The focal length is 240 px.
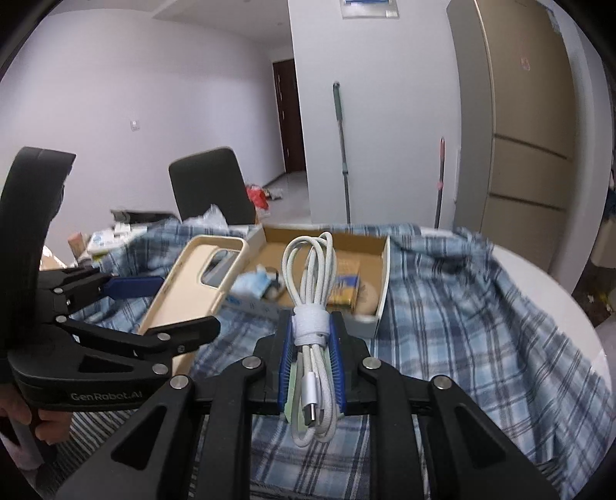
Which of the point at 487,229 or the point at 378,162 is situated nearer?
the point at 487,229

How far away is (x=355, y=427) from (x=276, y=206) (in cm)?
282.7

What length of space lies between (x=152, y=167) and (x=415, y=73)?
2017 mm

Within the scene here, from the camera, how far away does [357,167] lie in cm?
132.1

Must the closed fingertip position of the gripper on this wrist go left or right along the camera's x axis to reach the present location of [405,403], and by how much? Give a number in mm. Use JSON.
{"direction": "right", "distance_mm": 28}

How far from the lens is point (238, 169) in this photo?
111.4 cm

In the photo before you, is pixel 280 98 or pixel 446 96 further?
pixel 280 98

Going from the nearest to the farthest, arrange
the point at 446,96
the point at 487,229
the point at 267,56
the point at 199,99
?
1. the point at 487,229
2. the point at 446,96
3. the point at 199,99
4. the point at 267,56

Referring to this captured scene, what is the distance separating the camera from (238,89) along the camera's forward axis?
2.47m

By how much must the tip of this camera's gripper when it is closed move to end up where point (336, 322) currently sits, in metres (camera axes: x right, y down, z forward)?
(0.013, -0.005, -0.021)

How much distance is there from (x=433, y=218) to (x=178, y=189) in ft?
4.82

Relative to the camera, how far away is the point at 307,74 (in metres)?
1.08

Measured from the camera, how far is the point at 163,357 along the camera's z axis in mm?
91

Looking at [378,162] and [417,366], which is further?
[378,162]

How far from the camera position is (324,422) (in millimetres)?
78

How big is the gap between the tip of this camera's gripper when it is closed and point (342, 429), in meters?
0.13

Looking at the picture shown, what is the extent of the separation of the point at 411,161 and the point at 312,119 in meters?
0.63

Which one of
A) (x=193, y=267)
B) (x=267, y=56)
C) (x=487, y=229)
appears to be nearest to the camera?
(x=193, y=267)

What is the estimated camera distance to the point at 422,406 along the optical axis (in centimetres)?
6.2

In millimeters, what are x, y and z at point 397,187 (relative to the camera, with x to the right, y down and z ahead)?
(545, -414, 1306)

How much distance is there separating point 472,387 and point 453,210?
4.530ft

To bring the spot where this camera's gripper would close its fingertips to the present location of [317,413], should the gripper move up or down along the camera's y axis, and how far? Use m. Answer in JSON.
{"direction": "down", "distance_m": 0.025}

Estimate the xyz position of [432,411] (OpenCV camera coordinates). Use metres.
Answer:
(0.040, 0.050, 0.056)

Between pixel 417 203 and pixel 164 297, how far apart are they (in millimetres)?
1439

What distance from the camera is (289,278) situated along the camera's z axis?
13.4 centimetres

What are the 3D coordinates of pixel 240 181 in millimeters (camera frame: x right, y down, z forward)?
(-349, -394, 1163)

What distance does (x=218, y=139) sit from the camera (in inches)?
92.23
